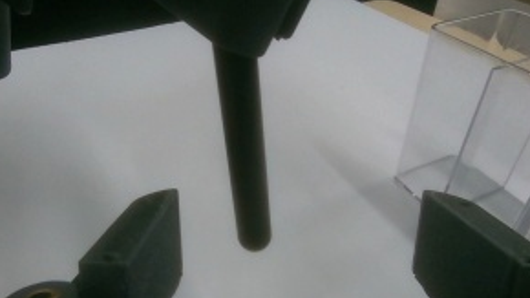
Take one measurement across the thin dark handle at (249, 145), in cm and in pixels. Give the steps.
Real size: about 1.1 cm
Edge pixels: (227, 148), (263, 144)
Size in the image = sqrt((263 - 227)^2 + (148 - 144)^2) = 36 px
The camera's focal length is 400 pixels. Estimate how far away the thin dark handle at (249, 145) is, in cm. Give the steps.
Depth = focal length * real size / size in the image = 400 * 1.1 / 36 = 12.2 cm
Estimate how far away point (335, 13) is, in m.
0.500
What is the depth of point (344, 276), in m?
0.212
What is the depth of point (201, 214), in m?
0.248
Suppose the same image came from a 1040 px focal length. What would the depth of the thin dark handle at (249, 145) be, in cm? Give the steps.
Depth = focal length * real size / size in the image = 1040 * 1.1 / 36 = 31.8 cm
